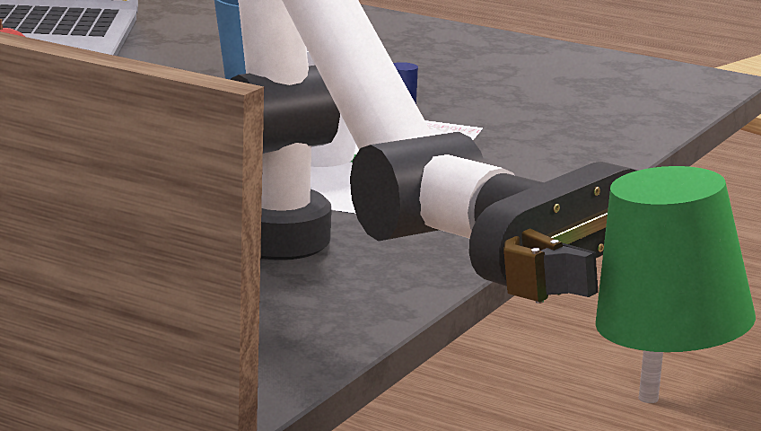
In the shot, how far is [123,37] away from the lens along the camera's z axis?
1939 mm

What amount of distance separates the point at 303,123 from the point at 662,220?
44.4 centimetres

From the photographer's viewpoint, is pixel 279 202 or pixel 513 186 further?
pixel 279 202

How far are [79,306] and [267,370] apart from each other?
0.524ft

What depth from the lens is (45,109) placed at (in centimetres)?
107.5

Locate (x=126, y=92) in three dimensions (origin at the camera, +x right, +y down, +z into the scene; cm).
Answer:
(-14.3, -6.9, 104.2)

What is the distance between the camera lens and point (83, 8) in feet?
6.654

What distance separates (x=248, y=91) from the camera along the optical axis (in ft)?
3.310

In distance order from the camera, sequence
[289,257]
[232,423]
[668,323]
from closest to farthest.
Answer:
[668,323], [232,423], [289,257]

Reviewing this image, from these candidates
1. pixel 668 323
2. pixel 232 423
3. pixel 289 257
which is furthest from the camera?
pixel 289 257

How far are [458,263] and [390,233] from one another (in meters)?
0.261

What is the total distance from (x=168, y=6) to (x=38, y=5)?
0.498ft

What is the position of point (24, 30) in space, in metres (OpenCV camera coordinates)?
(-0.372, -0.194, 1.934)

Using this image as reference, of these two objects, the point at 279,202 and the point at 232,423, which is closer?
the point at 232,423

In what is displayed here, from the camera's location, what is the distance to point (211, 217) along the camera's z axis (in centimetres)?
103.7

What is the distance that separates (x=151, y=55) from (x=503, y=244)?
0.942 meters

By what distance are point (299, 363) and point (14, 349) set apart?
19.2 cm

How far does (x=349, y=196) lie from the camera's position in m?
1.536

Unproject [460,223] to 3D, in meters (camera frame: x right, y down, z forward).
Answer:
(0.049, 0.005, 1.122)

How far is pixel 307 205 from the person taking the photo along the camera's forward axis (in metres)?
1.412

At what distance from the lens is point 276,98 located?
4.465ft

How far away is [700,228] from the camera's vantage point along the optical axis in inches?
38.89

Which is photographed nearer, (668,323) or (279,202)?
(668,323)
